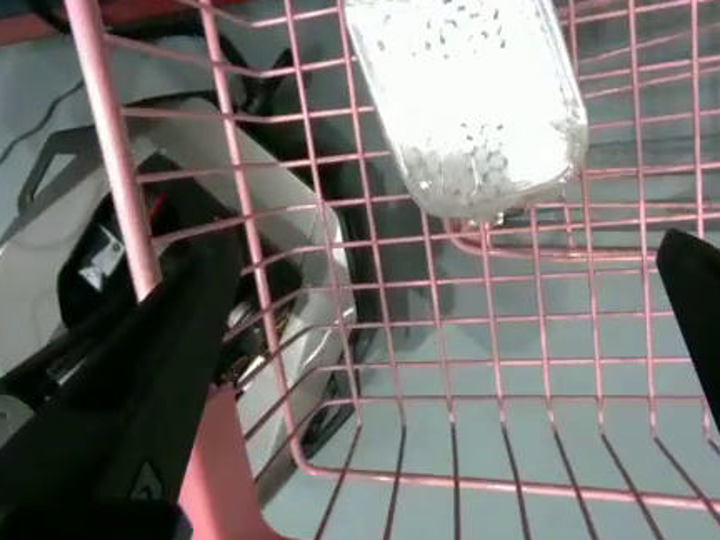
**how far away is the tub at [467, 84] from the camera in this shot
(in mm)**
183 mm.

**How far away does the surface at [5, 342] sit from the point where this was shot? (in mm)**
896 mm.

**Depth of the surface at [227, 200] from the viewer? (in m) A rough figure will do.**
0.78 m.

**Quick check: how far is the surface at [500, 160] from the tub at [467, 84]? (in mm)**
28 mm.

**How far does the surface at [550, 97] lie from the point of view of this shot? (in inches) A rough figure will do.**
7 in.

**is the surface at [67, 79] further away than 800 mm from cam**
Yes.

